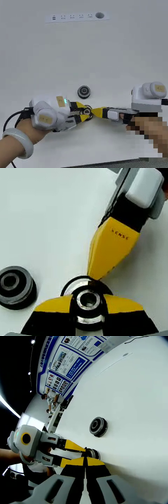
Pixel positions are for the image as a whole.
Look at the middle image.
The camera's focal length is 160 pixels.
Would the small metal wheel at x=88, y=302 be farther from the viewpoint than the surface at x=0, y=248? no
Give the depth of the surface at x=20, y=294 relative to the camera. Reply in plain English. The photo places the surface at x=20, y=294 at a depth of 0.133 metres.
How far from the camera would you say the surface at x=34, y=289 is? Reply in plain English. The distance from the camera to the surface at x=34, y=289 comes out to 0.150 metres.
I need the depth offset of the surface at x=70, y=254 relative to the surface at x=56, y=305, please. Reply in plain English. Subtracting the depth of the surface at x=56, y=305 from that of the surface at x=70, y=254 gives 0.094 metres.
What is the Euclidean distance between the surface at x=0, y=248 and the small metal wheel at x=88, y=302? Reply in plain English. The 3D distance between the surface at x=0, y=248 and the small metal wheel at x=88, y=302 comes to 0.134 metres.
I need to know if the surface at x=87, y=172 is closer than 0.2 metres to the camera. no
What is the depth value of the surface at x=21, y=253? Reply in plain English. The surface at x=21, y=253 appears at a camera distance of 0.188 metres.
